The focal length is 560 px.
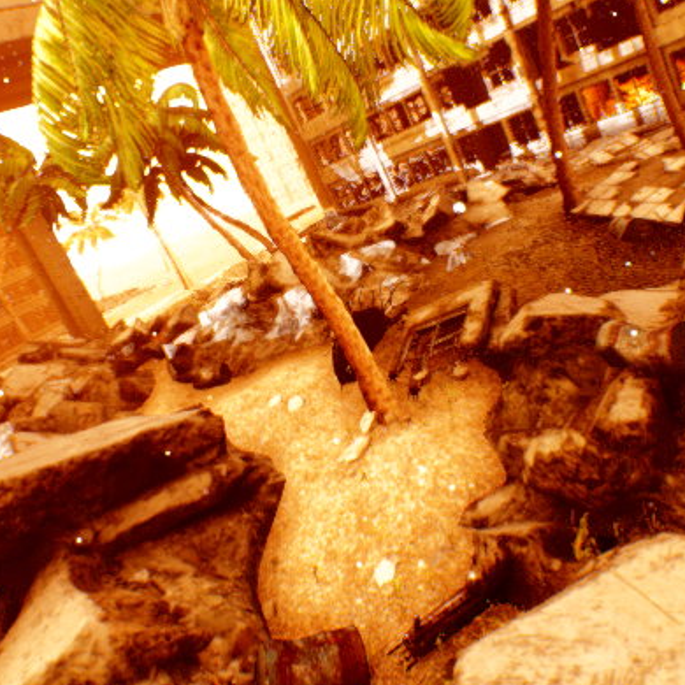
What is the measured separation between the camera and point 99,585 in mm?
6297

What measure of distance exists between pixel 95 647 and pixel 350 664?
2.22m

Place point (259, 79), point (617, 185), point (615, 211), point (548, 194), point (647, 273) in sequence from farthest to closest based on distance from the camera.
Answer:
point (548, 194) → point (617, 185) → point (615, 211) → point (647, 273) → point (259, 79)

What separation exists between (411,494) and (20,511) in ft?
14.9

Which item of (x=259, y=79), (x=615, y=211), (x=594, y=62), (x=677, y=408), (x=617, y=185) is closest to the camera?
(x=677, y=408)

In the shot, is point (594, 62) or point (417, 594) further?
point (594, 62)

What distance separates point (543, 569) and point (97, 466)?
520 centimetres

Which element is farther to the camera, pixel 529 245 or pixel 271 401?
pixel 529 245

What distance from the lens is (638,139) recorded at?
19.4 metres

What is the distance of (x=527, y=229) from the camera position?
48.8ft

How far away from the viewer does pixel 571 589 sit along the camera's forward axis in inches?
172

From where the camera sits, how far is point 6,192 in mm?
22818

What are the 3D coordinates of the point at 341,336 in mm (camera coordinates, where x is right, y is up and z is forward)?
(-23, 132, 8111)

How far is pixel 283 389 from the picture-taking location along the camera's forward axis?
11057 millimetres

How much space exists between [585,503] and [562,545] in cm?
45

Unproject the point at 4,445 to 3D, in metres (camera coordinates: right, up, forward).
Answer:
(-6.49, -1.91, 10.90)

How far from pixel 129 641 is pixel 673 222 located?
38.1 ft

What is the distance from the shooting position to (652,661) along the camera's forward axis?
3438 mm

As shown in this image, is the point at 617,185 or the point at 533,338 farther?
the point at 617,185

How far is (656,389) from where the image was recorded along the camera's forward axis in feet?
19.0

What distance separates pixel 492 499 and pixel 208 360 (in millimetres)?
9529

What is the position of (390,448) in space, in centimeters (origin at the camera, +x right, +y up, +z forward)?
(66, -143, 812)

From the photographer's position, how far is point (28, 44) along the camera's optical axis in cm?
2785
